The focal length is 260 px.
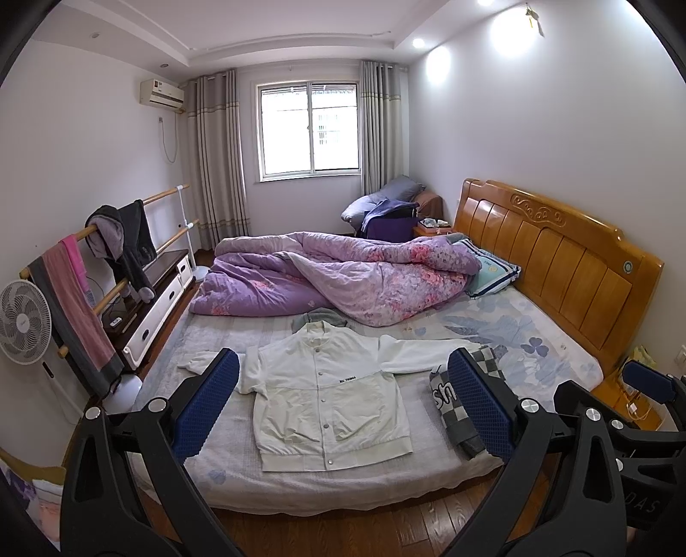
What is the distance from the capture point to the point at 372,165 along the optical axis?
3306 mm

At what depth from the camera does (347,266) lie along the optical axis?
4.736 feet

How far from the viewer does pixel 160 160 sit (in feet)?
7.599

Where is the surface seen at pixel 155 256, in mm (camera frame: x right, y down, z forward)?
(-1537, -168, 1752)

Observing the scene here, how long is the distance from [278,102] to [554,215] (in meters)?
3.458

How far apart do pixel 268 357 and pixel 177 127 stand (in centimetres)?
345.2

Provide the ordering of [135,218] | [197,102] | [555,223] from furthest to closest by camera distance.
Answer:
[197,102] → [135,218] → [555,223]

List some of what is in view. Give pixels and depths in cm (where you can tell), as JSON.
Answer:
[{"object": "crumpled purple quilt", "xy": [335, 274], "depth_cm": 136.7}, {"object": "grey garment", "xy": [322, 315], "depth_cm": 124.1}, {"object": "white button-up jacket", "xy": [330, 399], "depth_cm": 84.3}, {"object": "folded grey-and-white checkered garment", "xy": [461, 399]}, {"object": "clothes rack", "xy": [113, 293]}]

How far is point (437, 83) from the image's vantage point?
2174mm

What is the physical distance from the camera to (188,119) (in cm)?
262.3

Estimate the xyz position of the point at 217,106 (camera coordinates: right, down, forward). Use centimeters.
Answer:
(-165.1, -226.3, 262.4)

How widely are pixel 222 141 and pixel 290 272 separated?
2.570m

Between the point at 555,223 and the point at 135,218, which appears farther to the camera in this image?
the point at 135,218

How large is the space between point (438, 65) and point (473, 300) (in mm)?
2591

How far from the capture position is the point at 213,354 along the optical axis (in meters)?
0.996

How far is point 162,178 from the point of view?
95.65 inches

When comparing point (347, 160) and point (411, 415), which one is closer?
point (411, 415)

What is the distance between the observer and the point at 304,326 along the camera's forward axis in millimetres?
1163
